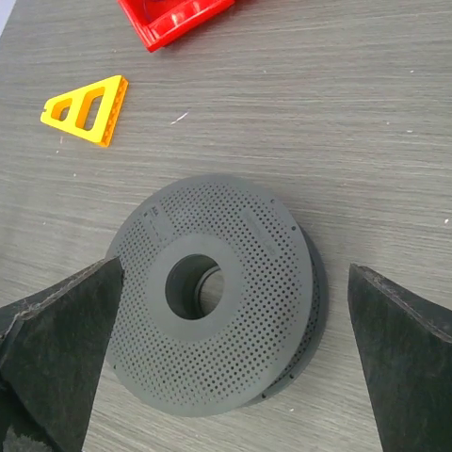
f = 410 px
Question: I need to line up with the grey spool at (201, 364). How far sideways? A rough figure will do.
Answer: Left: 1 inch

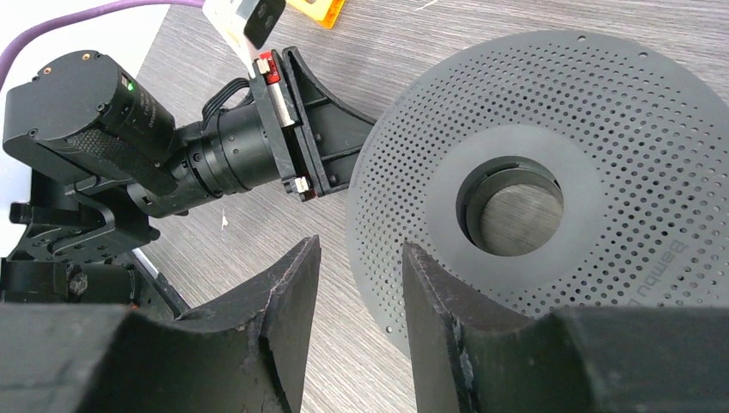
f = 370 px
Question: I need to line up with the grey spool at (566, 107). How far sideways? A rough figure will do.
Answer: Right: 4 inches

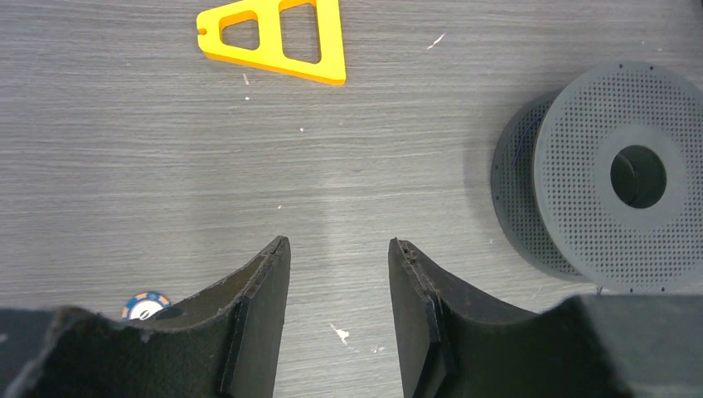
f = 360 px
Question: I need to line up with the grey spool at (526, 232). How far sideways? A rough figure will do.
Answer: Right: 7 inches

